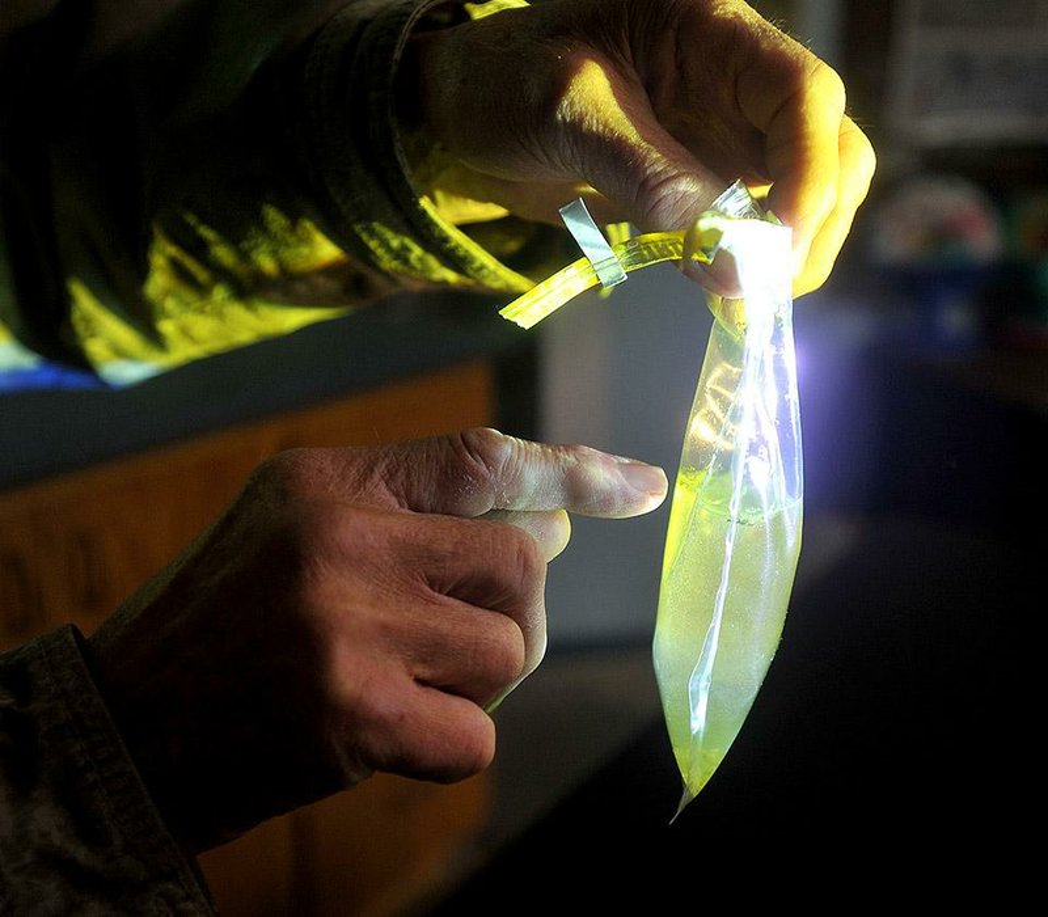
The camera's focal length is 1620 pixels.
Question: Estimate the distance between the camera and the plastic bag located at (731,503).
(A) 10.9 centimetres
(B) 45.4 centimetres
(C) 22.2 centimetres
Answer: B

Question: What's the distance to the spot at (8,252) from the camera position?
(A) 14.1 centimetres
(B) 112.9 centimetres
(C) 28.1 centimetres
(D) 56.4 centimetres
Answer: D

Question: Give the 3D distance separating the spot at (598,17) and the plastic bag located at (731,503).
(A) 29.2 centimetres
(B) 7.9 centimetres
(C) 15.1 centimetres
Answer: C

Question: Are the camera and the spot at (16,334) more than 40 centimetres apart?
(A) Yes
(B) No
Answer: A

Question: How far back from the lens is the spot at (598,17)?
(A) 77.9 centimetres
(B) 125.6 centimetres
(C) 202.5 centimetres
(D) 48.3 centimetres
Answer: D

